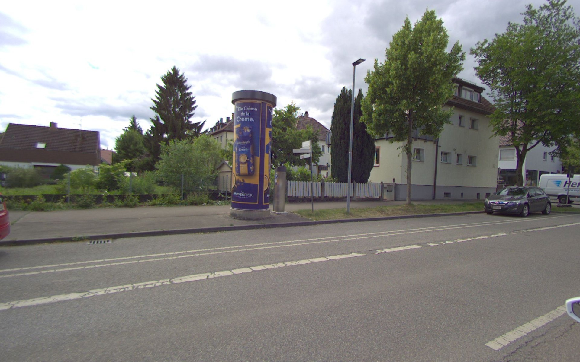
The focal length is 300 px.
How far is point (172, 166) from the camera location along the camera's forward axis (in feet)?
83.4

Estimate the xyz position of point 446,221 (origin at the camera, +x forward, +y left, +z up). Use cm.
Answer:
(1110, -575, -138)

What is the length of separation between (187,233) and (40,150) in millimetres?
48377

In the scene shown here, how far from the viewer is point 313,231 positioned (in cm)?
845

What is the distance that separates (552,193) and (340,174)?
23.9 metres

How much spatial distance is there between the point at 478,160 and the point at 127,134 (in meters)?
79.8

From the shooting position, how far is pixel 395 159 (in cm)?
1993

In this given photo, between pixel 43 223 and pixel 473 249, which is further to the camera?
pixel 43 223

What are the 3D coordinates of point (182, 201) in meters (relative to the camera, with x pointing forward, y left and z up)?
(12.59, 4.66, -0.77)

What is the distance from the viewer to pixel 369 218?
11478mm

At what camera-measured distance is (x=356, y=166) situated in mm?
17777

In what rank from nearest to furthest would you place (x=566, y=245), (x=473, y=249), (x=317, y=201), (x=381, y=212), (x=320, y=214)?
(x=473, y=249)
(x=566, y=245)
(x=320, y=214)
(x=381, y=212)
(x=317, y=201)

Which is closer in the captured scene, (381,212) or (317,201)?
(381,212)

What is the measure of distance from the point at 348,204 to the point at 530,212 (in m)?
9.56

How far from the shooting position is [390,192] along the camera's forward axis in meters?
20.2

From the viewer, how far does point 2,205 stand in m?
5.82

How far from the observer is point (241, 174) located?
10.1 m

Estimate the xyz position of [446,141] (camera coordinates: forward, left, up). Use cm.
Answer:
(2232, -1160, 297)

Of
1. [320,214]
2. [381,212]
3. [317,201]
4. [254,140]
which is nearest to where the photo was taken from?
[254,140]

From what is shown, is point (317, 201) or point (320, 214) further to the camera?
point (317, 201)

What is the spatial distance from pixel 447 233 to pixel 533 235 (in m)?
2.48

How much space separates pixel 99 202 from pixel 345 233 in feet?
30.1

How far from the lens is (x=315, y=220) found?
10554 millimetres
